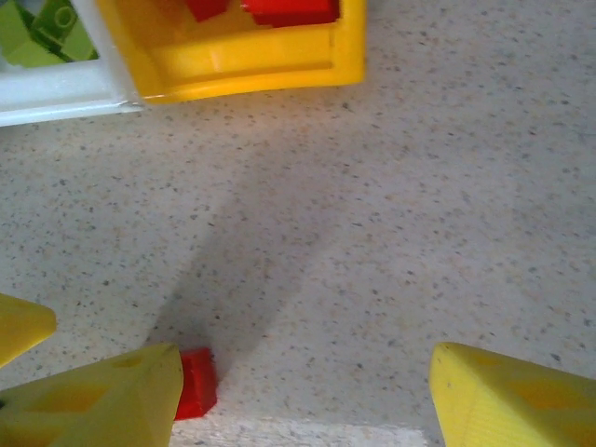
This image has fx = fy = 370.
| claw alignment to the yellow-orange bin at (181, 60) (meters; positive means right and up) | [-0.061, +0.067] |
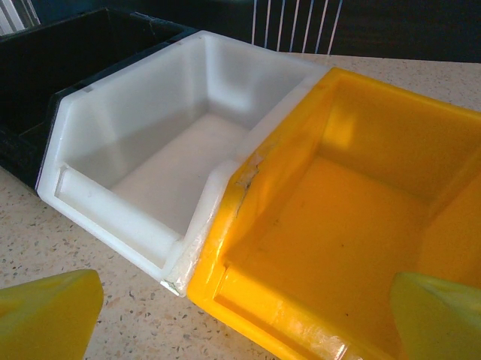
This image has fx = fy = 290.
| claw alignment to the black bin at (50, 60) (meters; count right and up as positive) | [-0.182, +0.049] |
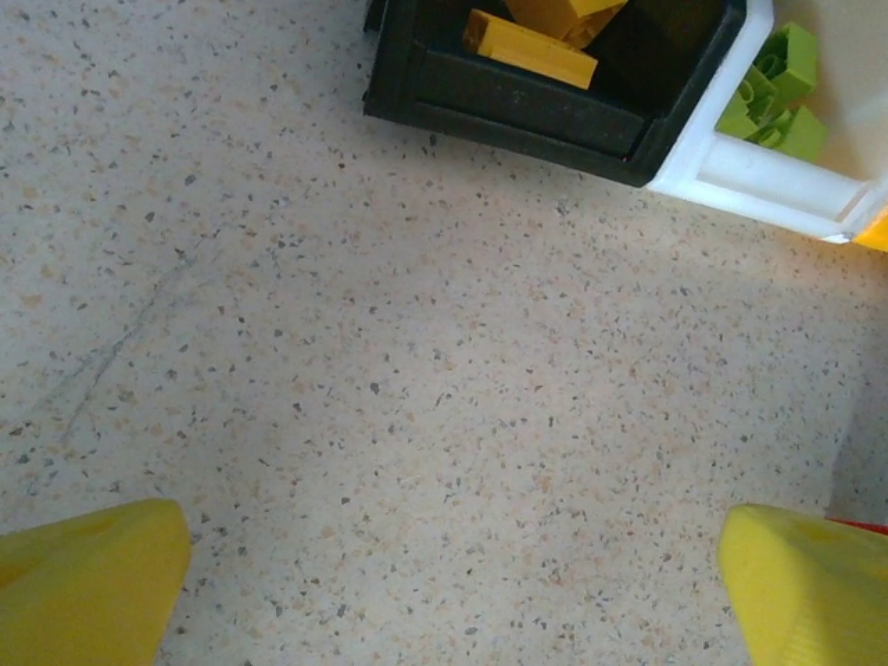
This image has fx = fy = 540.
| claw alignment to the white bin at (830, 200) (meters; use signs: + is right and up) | [+0.172, +0.016] |
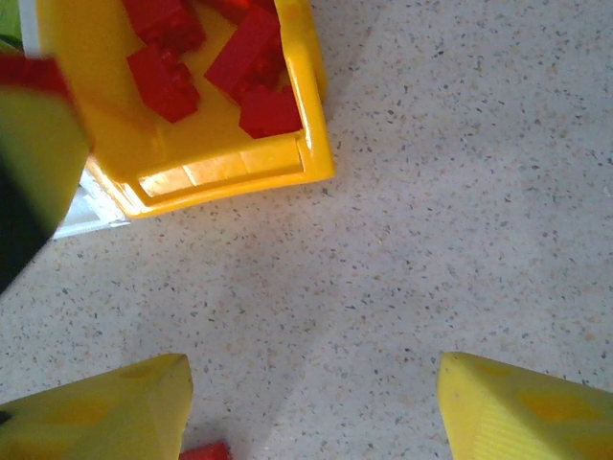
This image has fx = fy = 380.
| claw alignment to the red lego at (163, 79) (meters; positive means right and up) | [-0.083, +0.058] |
